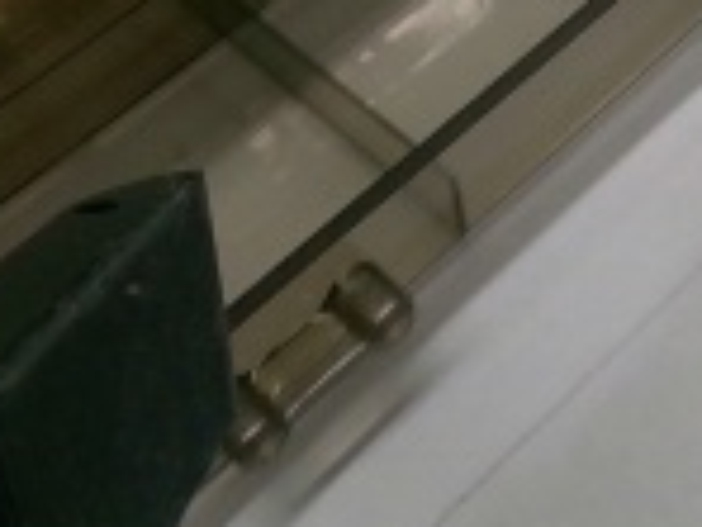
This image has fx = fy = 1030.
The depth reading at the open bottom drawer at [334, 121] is 191 millimetres.
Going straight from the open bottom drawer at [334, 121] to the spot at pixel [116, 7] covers 52 millimetres.
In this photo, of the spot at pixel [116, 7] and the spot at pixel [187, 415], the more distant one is the spot at pixel [116, 7].
